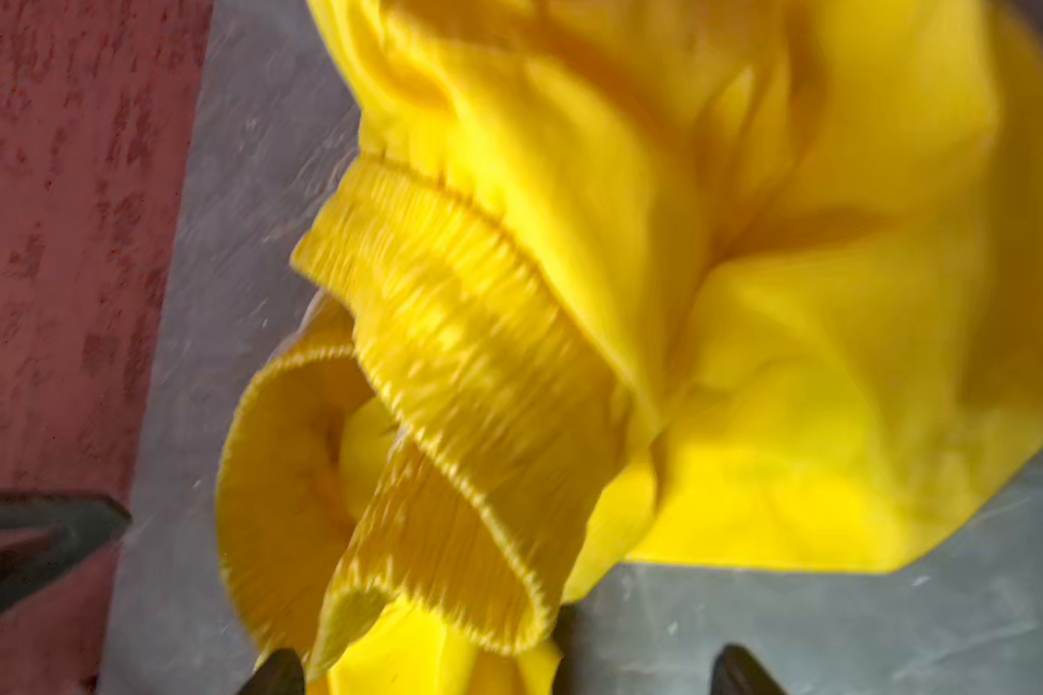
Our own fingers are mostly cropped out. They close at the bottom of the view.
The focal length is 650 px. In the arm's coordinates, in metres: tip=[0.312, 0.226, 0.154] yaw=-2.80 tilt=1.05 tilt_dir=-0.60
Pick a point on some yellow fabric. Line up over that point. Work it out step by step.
Yellow fabric: pixel (723, 250)
Spot straight below the gripper: (837, 608)
Error right in the picture ≈ 0.001 m
Error up in the picture ≈ 0.090 m
Picture right, in the arm's axes = (cos(yaw), sin(yaw)) = (cos(-2.80), sin(-2.80)) = (-0.942, -0.335)
Picture up, in the arm's axes = (-sin(yaw), cos(yaw)) = (0.335, -0.942)
Move = error right × picture right + error up × picture up = 0.001 × (-0.942, -0.335) + 0.090 × (0.335, -0.942) = (0.029, -0.085) m
New position = tip + move = (0.312, 0.226) + (0.029, -0.085) = (0.341, 0.141) m
Distance to move = √(0.029² + (-0.085)²) = 0.090 m
Lined up already (within 0.02 m)? 0.090 ≥ 0.02, so no
